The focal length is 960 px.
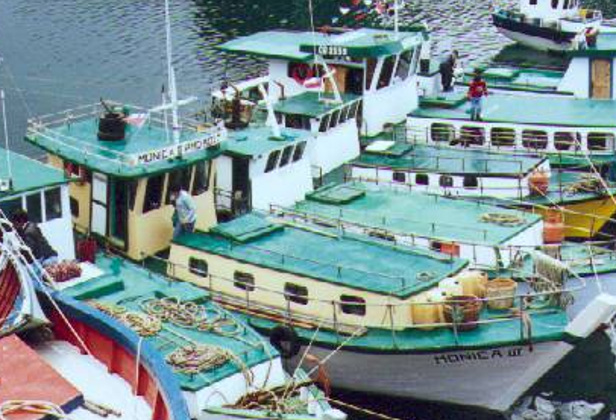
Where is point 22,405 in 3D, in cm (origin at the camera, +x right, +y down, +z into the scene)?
(-405, 276, 1359)

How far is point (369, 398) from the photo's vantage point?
21.9m

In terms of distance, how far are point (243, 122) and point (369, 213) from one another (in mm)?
5181

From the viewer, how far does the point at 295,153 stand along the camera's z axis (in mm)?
25833

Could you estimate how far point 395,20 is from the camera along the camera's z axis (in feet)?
106

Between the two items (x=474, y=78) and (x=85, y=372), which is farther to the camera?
(x=474, y=78)

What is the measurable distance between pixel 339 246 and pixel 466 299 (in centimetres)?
357

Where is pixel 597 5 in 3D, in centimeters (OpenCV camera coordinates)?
(1919, -1366, 6385)

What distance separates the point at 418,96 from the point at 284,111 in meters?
7.32

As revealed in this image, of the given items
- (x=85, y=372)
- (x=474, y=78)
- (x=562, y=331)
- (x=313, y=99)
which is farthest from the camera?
(x=474, y=78)

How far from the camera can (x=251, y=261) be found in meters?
21.9

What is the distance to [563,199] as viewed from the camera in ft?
92.8

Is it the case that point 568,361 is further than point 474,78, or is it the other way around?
point 474,78

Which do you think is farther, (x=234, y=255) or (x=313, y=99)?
(x=313, y=99)

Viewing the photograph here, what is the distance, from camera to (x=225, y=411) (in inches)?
657

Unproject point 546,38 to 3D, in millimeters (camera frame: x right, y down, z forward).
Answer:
(13519, -9752, 54434)

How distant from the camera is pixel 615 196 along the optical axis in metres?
28.7

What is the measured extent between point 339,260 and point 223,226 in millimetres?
3055

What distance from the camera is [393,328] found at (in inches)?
809

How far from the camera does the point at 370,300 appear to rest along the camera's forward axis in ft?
68.4

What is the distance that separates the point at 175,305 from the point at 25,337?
10.4ft

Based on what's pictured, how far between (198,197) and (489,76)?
18873 millimetres

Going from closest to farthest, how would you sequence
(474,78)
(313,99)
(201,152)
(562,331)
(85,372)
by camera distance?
1. (85,372)
2. (562,331)
3. (201,152)
4. (313,99)
5. (474,78)
